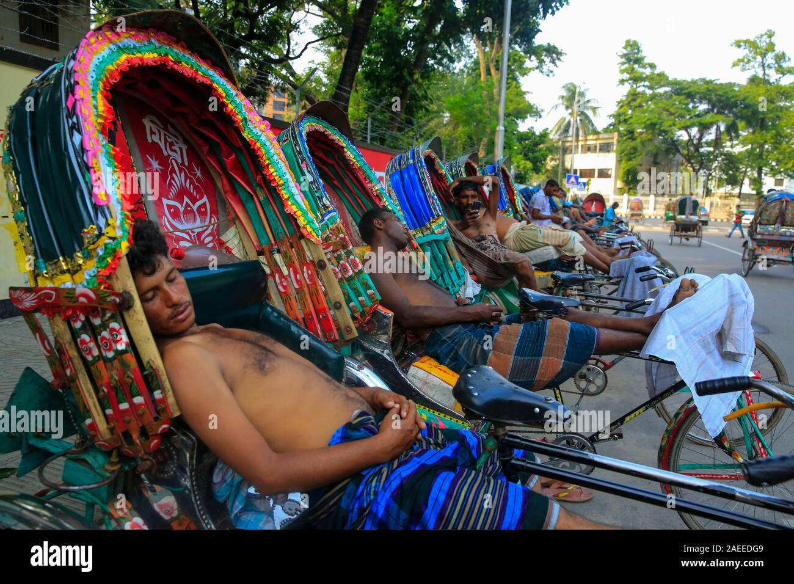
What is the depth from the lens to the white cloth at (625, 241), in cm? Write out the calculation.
Edges: (613, 246), (640, 243)
Real size across the view ≈ 34.4 cm
Apparent size = √((640 - 613)² + (246 - 243)²) = 27 px
Focal length ≈ 530 px
Distance from the camera = focal length × real size / apparent size = 530 × 34.4 / 27 = 675.3 cm
